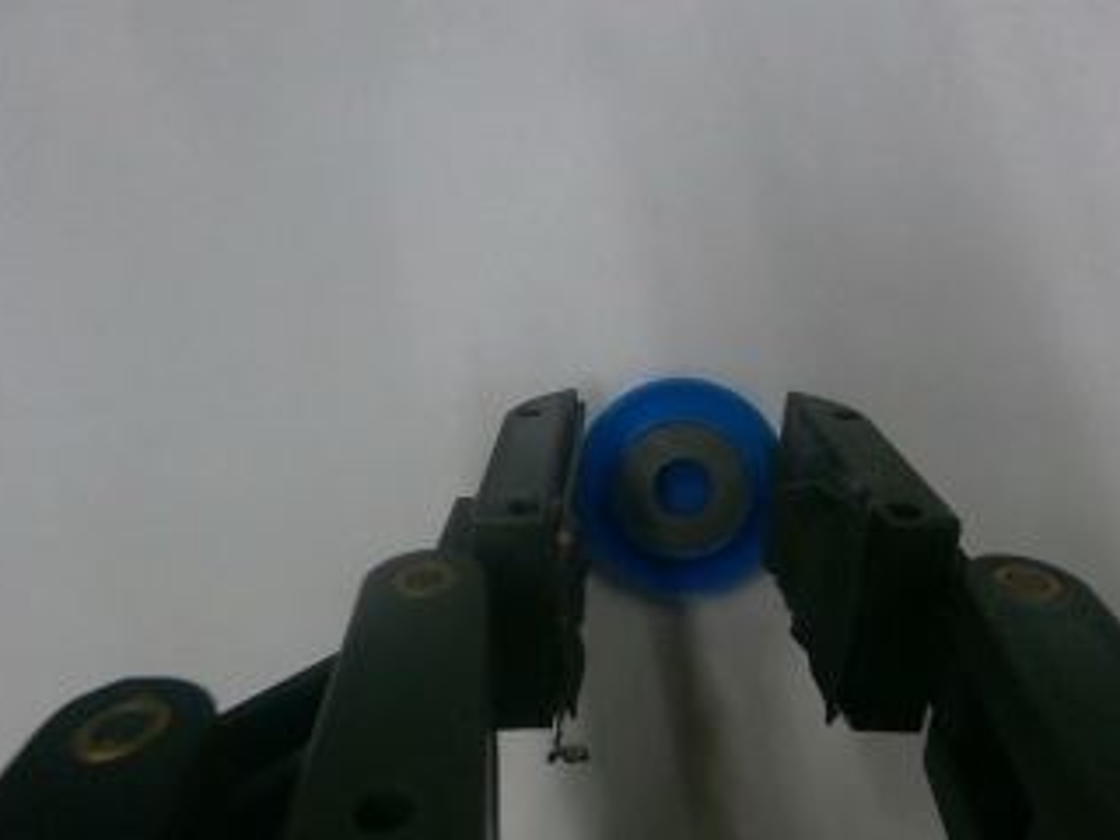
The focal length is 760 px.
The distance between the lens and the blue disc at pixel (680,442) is 3.4in.
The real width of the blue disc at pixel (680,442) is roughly 0.8in.
